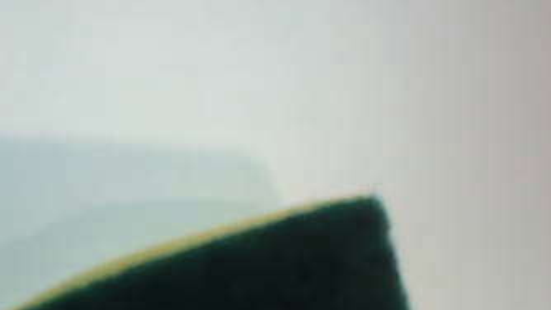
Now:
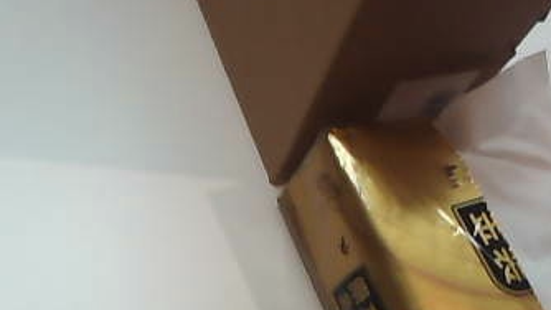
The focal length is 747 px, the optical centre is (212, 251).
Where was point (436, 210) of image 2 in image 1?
out of view
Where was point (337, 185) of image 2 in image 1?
out of view
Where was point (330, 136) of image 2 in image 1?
out of view
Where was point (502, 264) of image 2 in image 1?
out of view
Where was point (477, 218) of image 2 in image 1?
out of view
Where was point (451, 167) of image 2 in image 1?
out of view
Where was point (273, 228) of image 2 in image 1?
out of view
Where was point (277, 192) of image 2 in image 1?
out of view
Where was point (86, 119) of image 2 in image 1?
out of view
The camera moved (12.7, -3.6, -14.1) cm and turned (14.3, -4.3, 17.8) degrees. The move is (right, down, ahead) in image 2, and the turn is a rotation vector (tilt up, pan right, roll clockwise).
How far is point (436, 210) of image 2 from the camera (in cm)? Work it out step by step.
Match in image 1: out of view, so can't triangulate
Depth: about 28.2 cm
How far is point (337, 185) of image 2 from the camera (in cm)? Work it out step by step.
Match in image 1: out of view, so can't triangulate
Depth: about 29.3 cm
